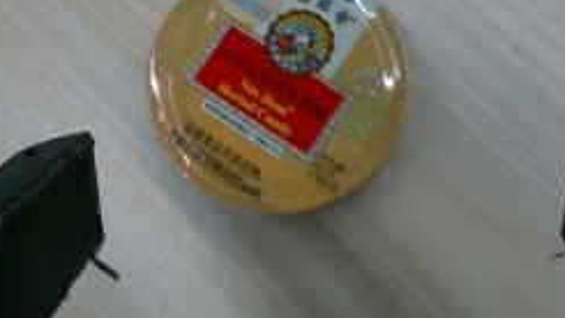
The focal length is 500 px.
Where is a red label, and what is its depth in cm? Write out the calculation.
Position in the image: (289, 102)
Opposite edges: (213, 53), (327, 126)
Apparent span = √((327 − 213)² + (126 − 53)²) = 135 px
Physical span ≈ 3.8 cm
Distance = focal length × physical span ÷ apparent span = 500 × 3.8 ÷ 135 = 14.1 cm
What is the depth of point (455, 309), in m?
0.14
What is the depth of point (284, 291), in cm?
14.5
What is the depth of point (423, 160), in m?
0.15
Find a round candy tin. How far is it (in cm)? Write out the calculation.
Position in the image: (280, 58)
Opposite edges: (151, 85), (407, 85)
Apparent span = 407 − 151 = 256 px
Physical span ≈ 7.2 cm
Distance = focal length × physical span ÷ apparent span = 500 × 7.2 ÷ 256 = 14.1 cm
